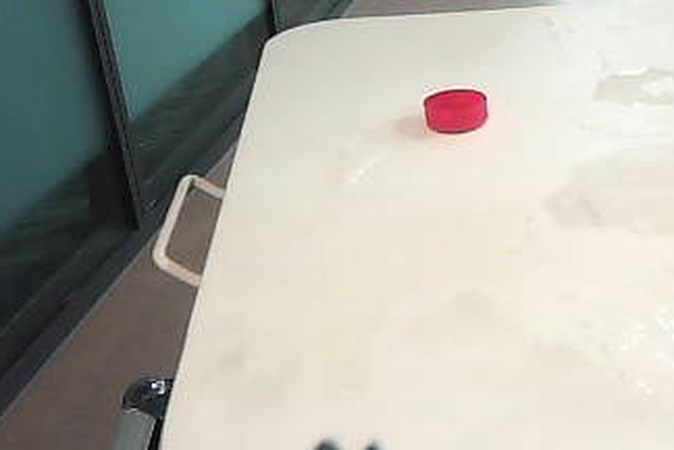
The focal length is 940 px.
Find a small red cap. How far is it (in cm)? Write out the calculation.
Position in the image: (456, 111)
Opposite edges: (425, 110), (485, 110)
Size in the image = 485 - 425 = 60 px
True size ≈ 3.1 cm
Depth = focal length × true size / size in the image = 940 × 3.1 / 60 = 48.6 cm
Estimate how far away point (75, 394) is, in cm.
152.8
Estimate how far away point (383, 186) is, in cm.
42.6
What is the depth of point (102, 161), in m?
1.893
